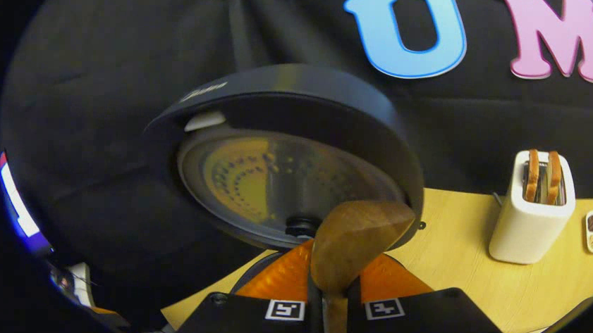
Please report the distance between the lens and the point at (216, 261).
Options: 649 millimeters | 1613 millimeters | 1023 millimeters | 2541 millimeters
1023 millimeters
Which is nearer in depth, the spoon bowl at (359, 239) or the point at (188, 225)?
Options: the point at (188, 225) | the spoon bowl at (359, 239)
the spoon bowl at (359, 239)
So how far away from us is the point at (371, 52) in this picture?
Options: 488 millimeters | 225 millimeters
488 millimeters
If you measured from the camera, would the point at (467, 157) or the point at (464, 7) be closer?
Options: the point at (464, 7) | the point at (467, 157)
the point at (464, 7)
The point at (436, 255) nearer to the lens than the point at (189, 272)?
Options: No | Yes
Yes
